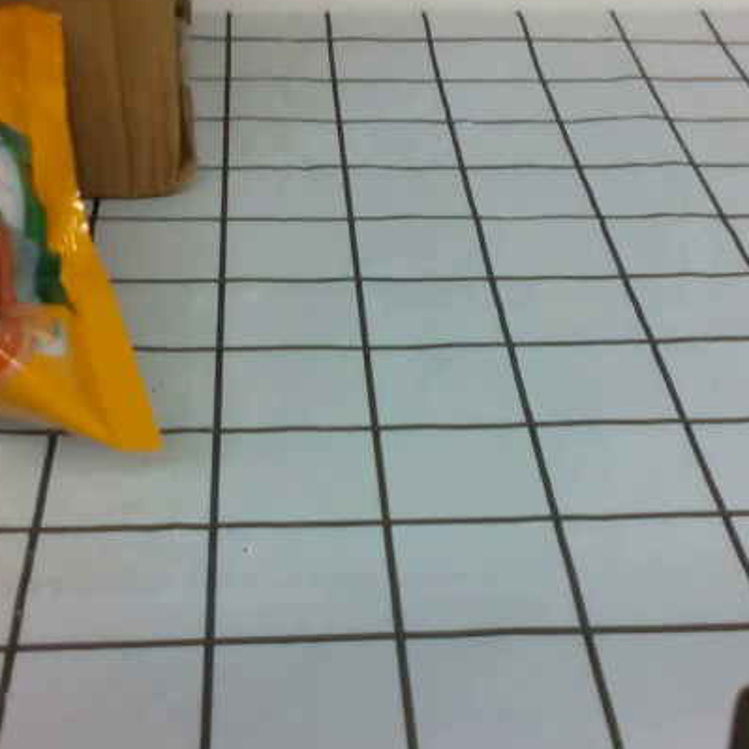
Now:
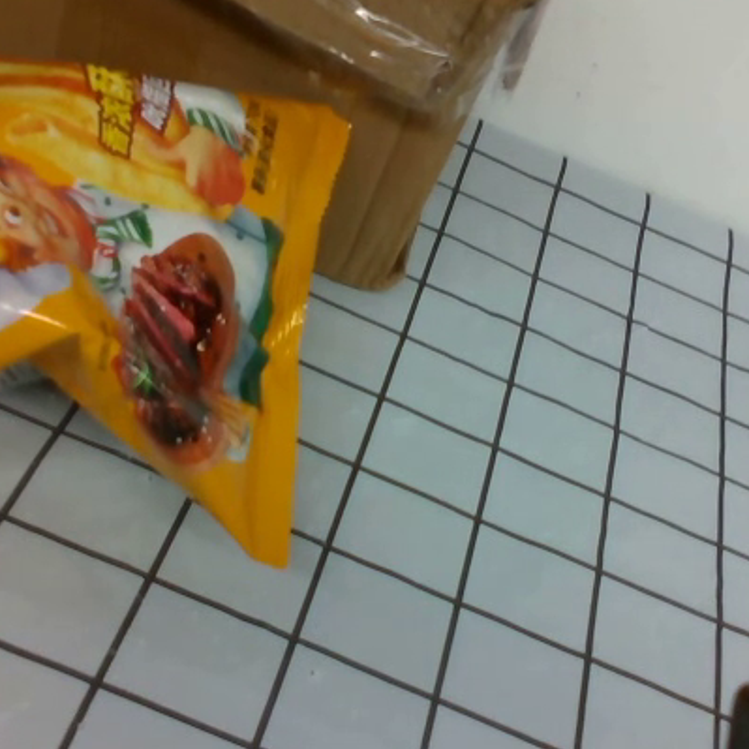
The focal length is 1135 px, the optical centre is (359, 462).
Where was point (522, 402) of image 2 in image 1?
[370, 231]
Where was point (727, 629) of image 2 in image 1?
[662, 344]
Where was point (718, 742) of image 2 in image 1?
[697, 446]
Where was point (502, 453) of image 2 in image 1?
[367, 281]
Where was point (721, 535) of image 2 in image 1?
[621, 267]
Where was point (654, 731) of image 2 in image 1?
[626, 462]
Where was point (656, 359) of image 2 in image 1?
[490, 145]
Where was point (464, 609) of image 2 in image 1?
[384, 431]
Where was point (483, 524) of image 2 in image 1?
[373, 350]
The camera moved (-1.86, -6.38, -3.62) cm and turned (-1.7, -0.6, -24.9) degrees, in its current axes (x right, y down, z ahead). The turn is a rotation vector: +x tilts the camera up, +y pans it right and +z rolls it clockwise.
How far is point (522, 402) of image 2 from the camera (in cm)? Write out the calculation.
Same point in image 1: (370, 231)
Lens distortion: small
Without the rotation = (370, 231) rotated by (1.7, 0.6, 24.9) degrees = (486, 226)
Disparity in y = 226 − 402 = -176 px
Pixels from centre = 226 − 462 = -236 px
Depth = (focal length × move down − pixels from centre × move ahead) ÷ disparity = (1135 × (-6.38) − (-236) × (-3.62)) ÷ (-176) = (-7241.3 − 854.32) ÷ (-176) = -8095.62 ÷ (-176) = 46.0 cm
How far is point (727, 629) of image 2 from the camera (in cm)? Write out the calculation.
Same point in image 1: (662, 344)
Lens distortion: small
Without the rotation = (662, 344) rotated by (1.7, 0.6, 24.9) degrees = (704, 452)
Disparity in y = 452 − 629 = -177 px
Pixels from centre = 452 − 462 = -10 px
Depth = (focal length × move down − pixels from centre × move ahead) ÷ disparity = (1135 × (-6.38) − (-10) × (-3.62)) ÷ (-177) = (-7241.3 − 36.2) ÷ (-177) = -7277.5 ÷ (-177) = 41.1 cm
